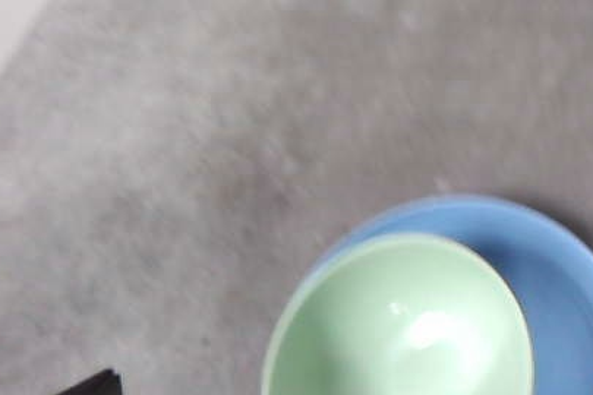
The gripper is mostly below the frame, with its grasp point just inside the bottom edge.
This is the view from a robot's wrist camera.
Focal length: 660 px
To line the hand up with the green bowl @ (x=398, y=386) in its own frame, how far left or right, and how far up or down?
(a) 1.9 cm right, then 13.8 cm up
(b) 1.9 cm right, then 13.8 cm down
(b) 1.9 cm right, then 13.8 cm down

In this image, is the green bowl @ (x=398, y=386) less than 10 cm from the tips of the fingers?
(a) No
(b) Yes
(a) No

